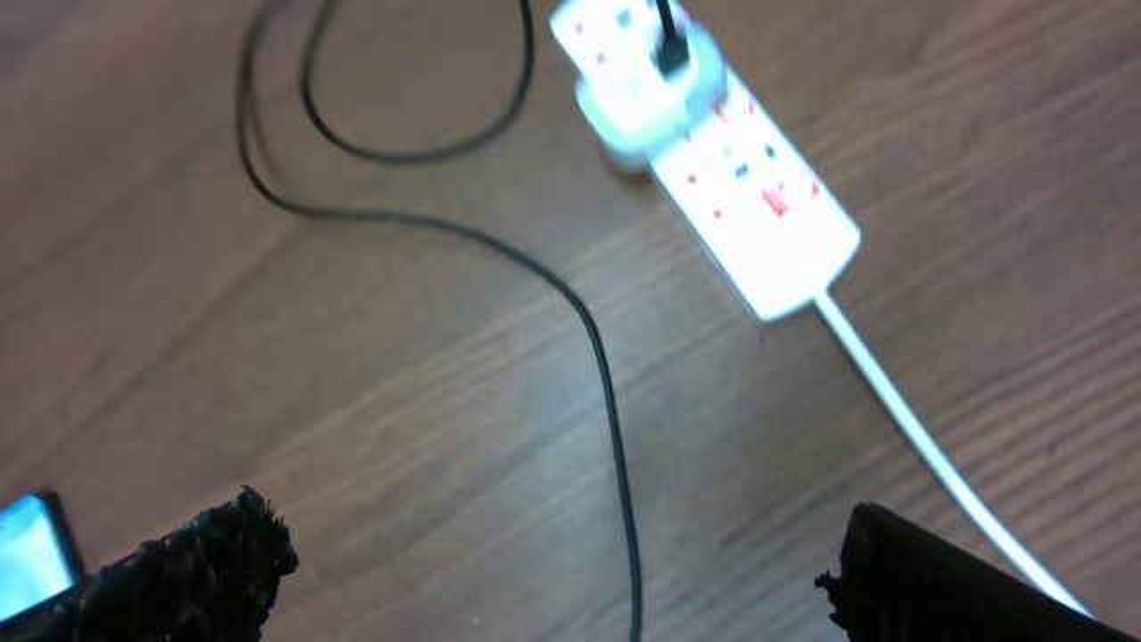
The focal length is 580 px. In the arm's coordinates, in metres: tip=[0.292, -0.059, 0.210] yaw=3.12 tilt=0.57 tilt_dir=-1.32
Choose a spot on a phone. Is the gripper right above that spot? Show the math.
Phone: at (41, 567)
Going straight down, the gripper lands at: (635, 431)
Error right in the picture: about -0.370 m
Error up in the picture: about -0.093 m
Picture right, in the arm's axes = (cos(yaw), sin(yaw)) = (cos(3.12), sin(3.12)) = (-1.000, 0.022)
Picture up, in the arm's axes = (-sin(yaw), cos(yaw)) = (-0.022, -1.000)
Move = error right * picture right + error up * picture up = -0.370 * (-1.000, 0.022) + (-0.093) * (-0.022, -1.000) = (0.372, 0.085) m
New position = tip + move = (0.292, -0.059) + (0.372, 0.085) = (0.664, 0.026) m
Length of the move = sqrt(0.372^2 + 0.085^2) = 0.382 m
Lined up (within 0.02 m)? 0.382 >= 0.02, so no
